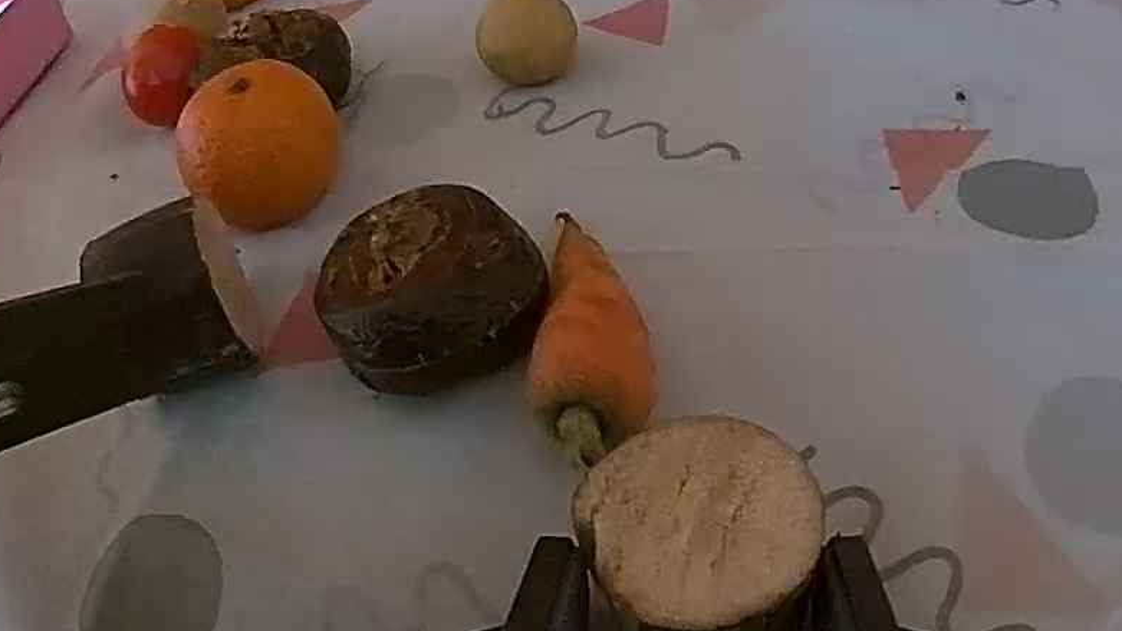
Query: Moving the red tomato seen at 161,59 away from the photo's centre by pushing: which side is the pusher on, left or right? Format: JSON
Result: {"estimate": "right"}
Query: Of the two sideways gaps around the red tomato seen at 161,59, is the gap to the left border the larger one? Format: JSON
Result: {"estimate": "no"}
